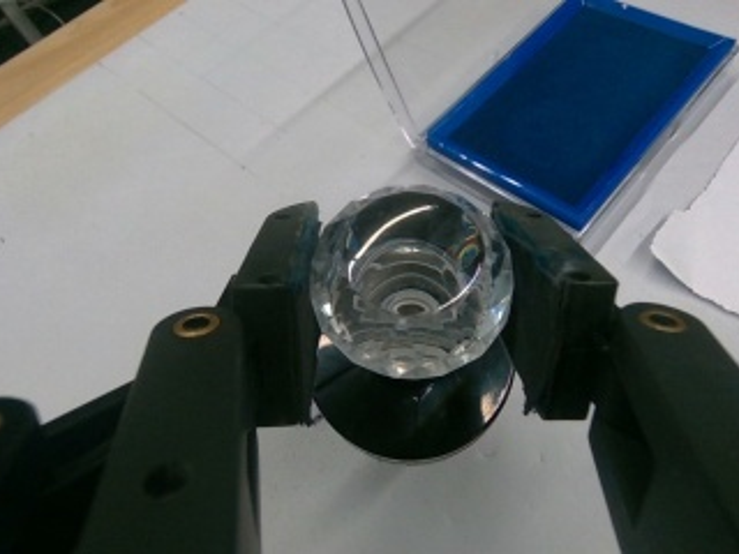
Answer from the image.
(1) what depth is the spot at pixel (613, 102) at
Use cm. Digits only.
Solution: 22.5
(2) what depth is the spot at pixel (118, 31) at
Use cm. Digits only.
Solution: 36.5
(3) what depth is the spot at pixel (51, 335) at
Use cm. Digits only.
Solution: 22.6
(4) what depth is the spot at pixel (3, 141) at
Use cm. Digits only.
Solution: 29.9
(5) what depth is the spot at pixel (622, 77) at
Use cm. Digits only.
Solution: 23.2
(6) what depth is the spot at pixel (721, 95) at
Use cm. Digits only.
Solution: 23.6
